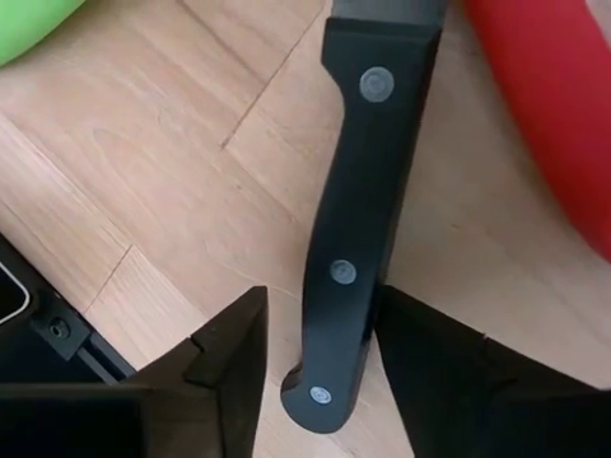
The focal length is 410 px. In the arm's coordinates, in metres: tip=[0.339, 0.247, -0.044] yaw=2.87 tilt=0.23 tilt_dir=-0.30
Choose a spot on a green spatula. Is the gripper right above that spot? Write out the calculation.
Green spatula: pixel (7, 24)
Going straight down, the gripper lands at: (321, 300)
Offset right in the image ≈ -0.092 m
Offset up in the image ≈ 0.069 m
Image right, in the arm's axes = (cos(yaw), sin(yaw)) = (cos(2.87), sin(2.87)) = (-0.963, 0.268)
Image up, in the arm's axes = (-sin(yaw), cos(yaw)) = (-0.268, -0.963)
Move = offset right · image right + offset up · image up = -0.092 · (-0.963, 0.268) + 0.069 · (-0.268, -0.963) = (0.070, -0.091) m
New position = tip + move = (0.339, 0.247) + (0.070, -0.091) = (0.409, 0.156) m
Length of the move = √(0.070² + (-0.091)²) = 0.115 m
Lined up (within 0.02 m)? 0.115 ≥ 0.02, so no
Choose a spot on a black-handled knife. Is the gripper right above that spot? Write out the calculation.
Black-handled knife: pixel (383, 32)
Going straight down, the gripper lands at: (321, 300)
Offset right in the image ≈ 0.010 m
Offset up in the image ≈ 0.063 m
Image right, in the arm's axes = (cos(yaw), sin(yaw)) = (cos(2.87), sin(2.87)) = (-0.963, 0.268)
Image up, in the arm's axes = (-sin(yaw), cos(yaw)) = (-0.268, -0.963)
Move = offset right · image right + offset up · image up = 0.010 · (-0.963, 0.268) + 0.063 · (-0.268, -0.963) = (-0.027, -0.058) m
New position = tip + move = (0.339, 0.247) + (-0.027, -0.058) = (0.312, 0.189) m
Length of the move = √((-0.027)² + (-0.058)²) = 0.064 m
Lined up (within 0.02 m)? 0.064 ≥ 0.02, so no
